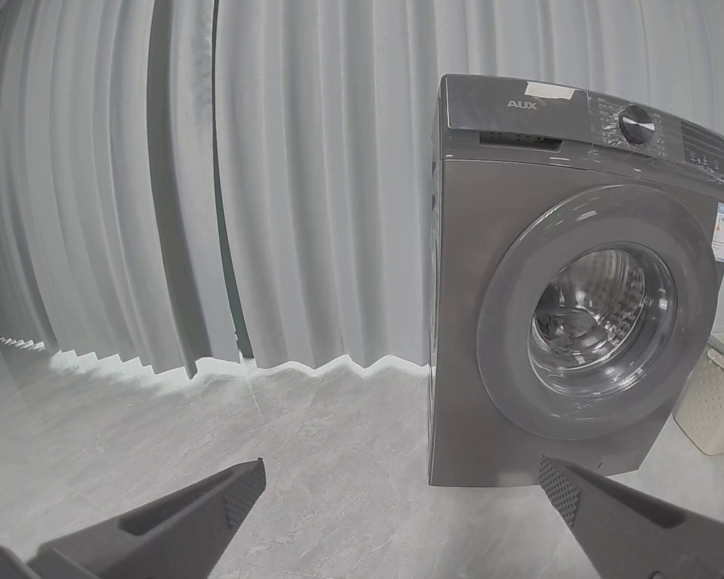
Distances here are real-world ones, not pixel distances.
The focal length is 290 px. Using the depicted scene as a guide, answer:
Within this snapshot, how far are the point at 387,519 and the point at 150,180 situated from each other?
1.199m

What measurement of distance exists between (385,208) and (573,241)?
658 millimetres

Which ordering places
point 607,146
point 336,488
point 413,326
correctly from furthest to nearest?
1. point 413,326
2. point 336,488
3. point 607,146

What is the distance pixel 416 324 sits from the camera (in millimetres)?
1058

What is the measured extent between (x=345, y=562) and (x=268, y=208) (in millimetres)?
1035

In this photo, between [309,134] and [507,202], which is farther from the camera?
[309,134]

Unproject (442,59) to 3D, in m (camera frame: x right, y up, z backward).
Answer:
(0.230, 0.726, -0.768)

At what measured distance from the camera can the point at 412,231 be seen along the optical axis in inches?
37.69

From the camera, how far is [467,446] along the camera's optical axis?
536mm

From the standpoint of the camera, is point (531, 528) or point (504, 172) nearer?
point (504, 172)

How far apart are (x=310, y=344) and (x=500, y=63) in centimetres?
120.8

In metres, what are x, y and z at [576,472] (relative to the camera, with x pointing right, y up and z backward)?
(0.065, -0.055, -0.065)

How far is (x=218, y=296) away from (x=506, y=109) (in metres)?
1.101

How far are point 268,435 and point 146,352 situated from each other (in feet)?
2.452

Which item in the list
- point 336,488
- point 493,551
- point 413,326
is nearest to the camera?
point 493,551

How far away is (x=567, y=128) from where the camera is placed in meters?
0.320

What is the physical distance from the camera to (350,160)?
2.969 feet

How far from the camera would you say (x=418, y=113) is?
83.0cm

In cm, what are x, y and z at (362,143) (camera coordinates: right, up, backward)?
(-0.7, 47.1, -90.2)

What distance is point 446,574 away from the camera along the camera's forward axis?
1.323 feet

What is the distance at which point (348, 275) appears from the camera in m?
1.051

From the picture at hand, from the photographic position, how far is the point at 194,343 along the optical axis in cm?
110.8
